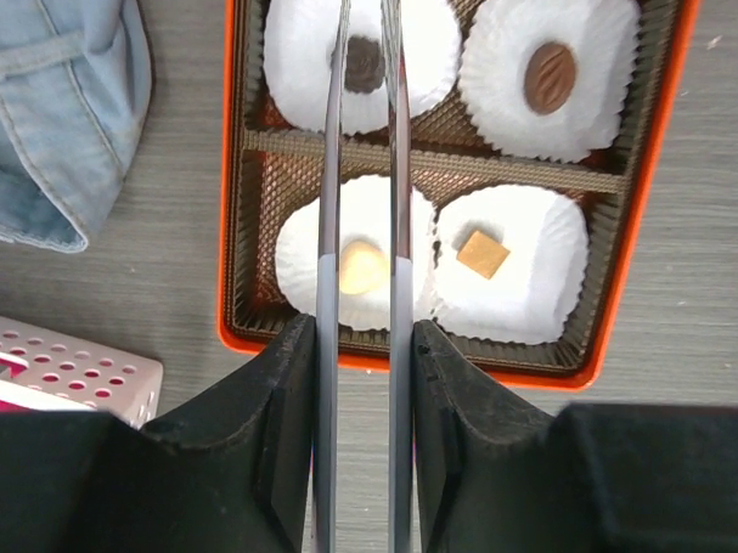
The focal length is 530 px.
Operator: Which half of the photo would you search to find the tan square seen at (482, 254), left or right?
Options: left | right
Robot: right
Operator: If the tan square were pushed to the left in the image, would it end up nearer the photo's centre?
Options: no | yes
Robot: yes
